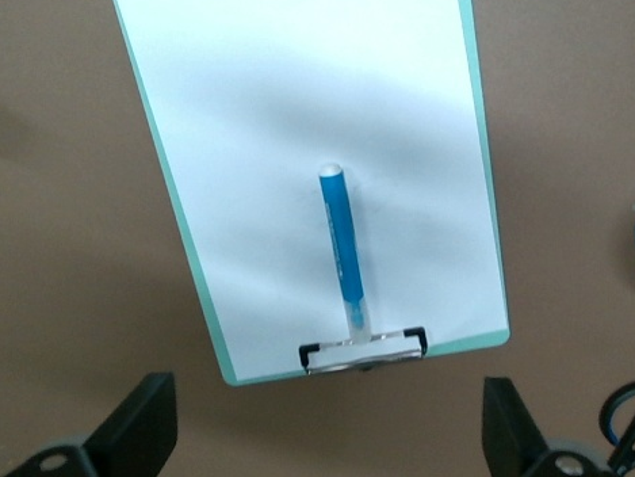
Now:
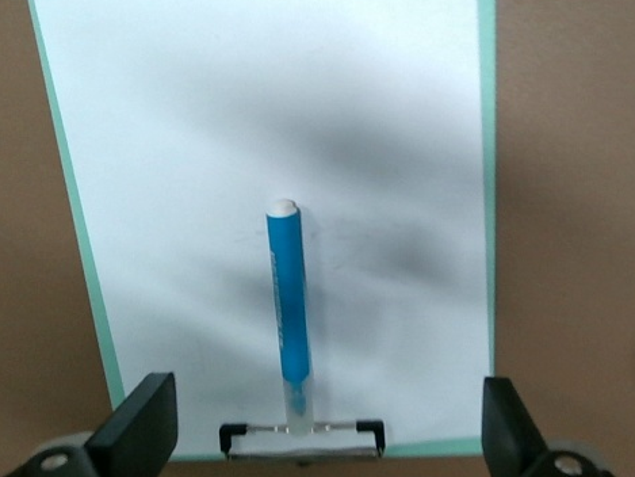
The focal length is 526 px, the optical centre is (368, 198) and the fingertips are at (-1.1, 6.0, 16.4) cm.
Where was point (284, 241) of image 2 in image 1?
[334, 194]
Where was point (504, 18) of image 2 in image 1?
[479, 7]
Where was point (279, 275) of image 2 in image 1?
[333, 220]
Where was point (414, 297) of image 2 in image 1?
[436, 229]
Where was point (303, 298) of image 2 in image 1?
[353, 236]
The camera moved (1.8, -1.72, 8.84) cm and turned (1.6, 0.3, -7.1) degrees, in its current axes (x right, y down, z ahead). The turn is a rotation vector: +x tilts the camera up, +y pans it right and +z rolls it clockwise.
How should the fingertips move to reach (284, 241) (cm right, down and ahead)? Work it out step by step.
In image 1: (334, 194)
Lens distortion: small
Without the rotation = (334, 194) rotated by (-1.6, -0.3, 7.1) degrees = (331, 204)
Disparity in x = 331 - 284 = 47 px
Pixels from centre = 331 - 368 = -37 px
Depth = (focal length × move right - pixels from centre × move ahead) / disparity = (526 × 1.8 - (-37) × 8.84) / 47 = (946.8 - (-327.08)) / 47 = 1273.88 / 47 = 27.1 cm
Right of the camera = (x - centre x) × depth / focal length = (284 - 368) × 27.1 / 526 = -4.3 cm
Down from the camera = (y - centre y) × depth / focal length = (241 - 198) × 27.1 / 526 = 2.2 cm
From the fingertips = (right, down, depth) - fingertips = (-4.3, 2.2, 27.1) - (-1.1, 6.0, 16.4) = (-3.2, -3.8, 10.7) cm
Would the fingertips close on that exact spot? no
